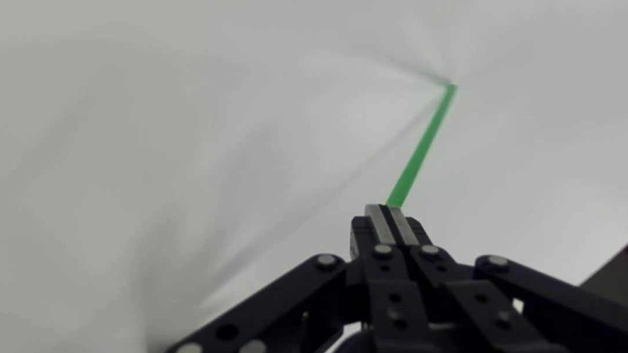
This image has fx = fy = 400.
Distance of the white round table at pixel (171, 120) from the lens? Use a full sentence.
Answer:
Relative to the camera, the white round table at pixel (171, 120) sits at a depth of 0.290 m.
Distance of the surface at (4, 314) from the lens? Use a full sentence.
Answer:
Relative to the camera, the surface at (4, 314) sits at a depth of 0.348 m.
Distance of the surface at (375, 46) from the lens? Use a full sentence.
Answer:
Relative to the camera, the surface at (375, 46) sits at a depth of 0.310 m.
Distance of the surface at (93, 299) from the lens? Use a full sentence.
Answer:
Relative to the camera, the surface at (93, 299) sits at a depth of 0.374 m.
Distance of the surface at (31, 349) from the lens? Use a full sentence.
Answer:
Relative to the camera, the surface at (31, 349) sits at a depth of 0.387 m.
